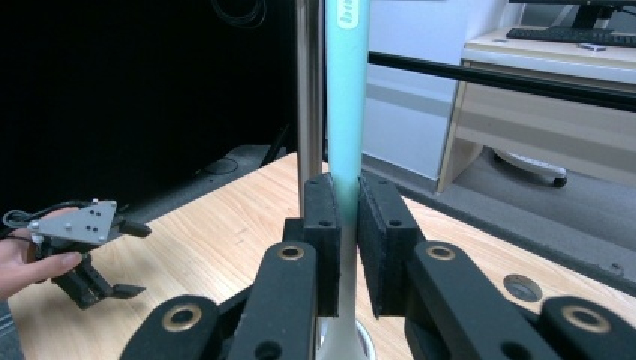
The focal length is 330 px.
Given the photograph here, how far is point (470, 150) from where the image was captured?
1.885 m

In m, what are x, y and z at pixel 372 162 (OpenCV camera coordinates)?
(0.331, -0.101, 1.955)

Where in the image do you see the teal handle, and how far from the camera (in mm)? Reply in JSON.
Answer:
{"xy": [347, 90], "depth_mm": 88}

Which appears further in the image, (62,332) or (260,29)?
(260,29)

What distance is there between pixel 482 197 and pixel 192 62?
1.629 m

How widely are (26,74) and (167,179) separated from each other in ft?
2.375

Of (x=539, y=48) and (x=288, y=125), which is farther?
(x=288, y=125)

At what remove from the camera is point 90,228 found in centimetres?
37.7

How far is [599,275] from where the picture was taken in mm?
1280

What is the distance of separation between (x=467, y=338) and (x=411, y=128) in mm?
1736

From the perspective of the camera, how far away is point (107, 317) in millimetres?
437

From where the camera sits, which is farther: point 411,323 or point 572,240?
point 572,240

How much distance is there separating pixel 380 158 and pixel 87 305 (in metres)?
1.686

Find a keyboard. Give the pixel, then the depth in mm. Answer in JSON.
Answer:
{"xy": [569, 35], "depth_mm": 1321}

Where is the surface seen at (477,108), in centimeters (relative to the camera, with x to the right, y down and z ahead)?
(71.7, -31.7, 145.3)

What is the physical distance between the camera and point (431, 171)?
67.97 inches

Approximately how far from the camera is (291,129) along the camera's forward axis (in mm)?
1807

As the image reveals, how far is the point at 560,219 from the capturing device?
1564 mm

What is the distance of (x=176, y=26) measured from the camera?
1447mm

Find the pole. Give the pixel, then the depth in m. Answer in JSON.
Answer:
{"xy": [308, 90], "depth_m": 0.203}
